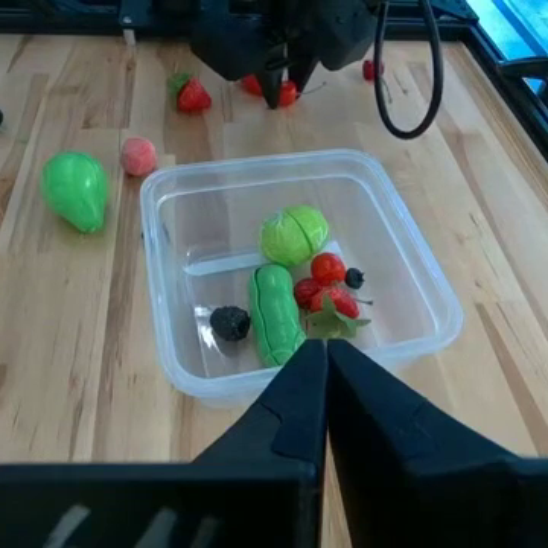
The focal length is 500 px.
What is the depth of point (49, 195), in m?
0.36
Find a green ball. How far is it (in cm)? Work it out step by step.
Pixel: (294, 236)
Endpoints: (263, 256), (324, 217)
Size in the image = sqrt((324 - 263)^2 + (256 - 217)^2) = 72 px
Actual size: about 5.2 cm
Depth = focal length * actual size / size in the image = 500 * 5.2 / 72 = 36.1 cm
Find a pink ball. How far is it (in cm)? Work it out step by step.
Pixel: (137, 156)
Endpoints: (140, 137), (140, 177)
Size in the image = 177 - 137 = 40 px
Actual size: about 3.3 cm
Depth = focal length * actual size / size in the image = 500 * 3.3 / 40 = 41.2 cm
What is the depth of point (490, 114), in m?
0.54
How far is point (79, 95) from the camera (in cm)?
49.6
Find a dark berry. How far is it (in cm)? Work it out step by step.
Pixel: (229, 323)
Endpoints: (210, 324), (250, 324)
Size in the image = 250 - 210 = 40 px
Actual size: about 2.6 cm
Depth = focal length * actual size / size in the image = 500 * 2.6 / 40 = 32.5 cm
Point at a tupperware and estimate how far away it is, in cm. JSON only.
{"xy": [419, 242], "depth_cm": 32.0}
